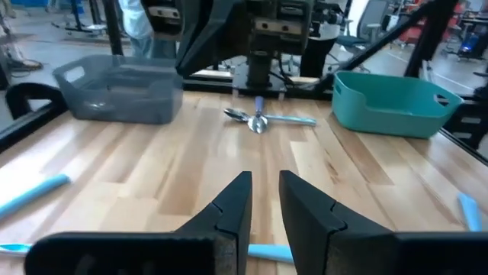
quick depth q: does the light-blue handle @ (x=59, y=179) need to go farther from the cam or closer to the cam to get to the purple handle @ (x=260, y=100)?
farther
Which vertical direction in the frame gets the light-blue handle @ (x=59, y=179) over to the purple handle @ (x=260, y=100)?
up
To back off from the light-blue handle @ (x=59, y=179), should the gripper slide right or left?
right
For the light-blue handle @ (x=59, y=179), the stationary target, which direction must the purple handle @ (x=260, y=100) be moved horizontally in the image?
left
